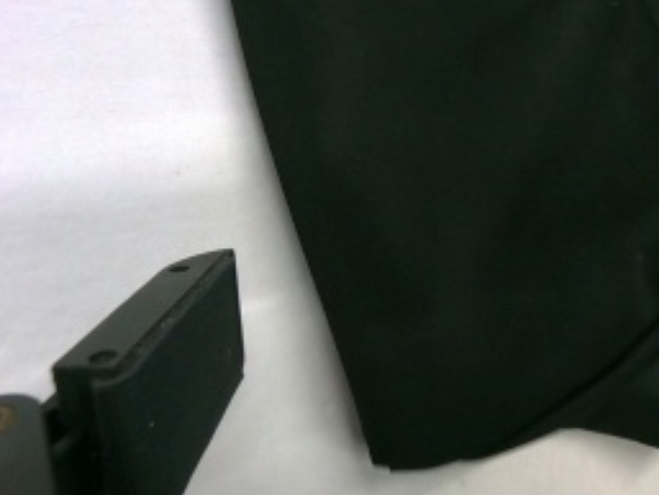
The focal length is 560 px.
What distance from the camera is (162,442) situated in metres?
0.073

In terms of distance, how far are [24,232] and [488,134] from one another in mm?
111

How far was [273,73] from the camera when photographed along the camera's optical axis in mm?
138

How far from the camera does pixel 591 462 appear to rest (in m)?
0.158

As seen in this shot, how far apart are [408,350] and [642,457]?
101mm

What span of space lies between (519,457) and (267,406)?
7.3cm

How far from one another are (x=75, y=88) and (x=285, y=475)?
96 mm

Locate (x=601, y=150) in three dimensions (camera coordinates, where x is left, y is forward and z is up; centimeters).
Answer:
(-8.0, 15.3, 2.9)

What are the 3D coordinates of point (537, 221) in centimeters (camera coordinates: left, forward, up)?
(-5.5, 14.2, 0.7)

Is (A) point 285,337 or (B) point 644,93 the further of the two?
(B) point 644,93

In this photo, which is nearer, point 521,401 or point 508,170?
point 521,401

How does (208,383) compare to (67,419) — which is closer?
(67,419)

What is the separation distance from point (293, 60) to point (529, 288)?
3.19 inches

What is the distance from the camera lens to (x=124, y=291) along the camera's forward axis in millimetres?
122

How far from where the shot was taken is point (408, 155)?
139 mm

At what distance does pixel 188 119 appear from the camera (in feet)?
0.448

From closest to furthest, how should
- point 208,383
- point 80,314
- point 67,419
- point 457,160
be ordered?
point 67,419 → point 208,383 → point 80,314 → point 457,160

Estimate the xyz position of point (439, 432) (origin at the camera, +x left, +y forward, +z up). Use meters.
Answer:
(-0.025, 0.123, -0.041)

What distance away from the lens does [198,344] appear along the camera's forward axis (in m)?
0.083

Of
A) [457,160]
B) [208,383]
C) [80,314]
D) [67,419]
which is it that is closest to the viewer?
[67,419]

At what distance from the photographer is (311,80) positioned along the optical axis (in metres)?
0.136

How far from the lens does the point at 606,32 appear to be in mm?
165

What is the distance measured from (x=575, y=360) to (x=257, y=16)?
0.115 metres
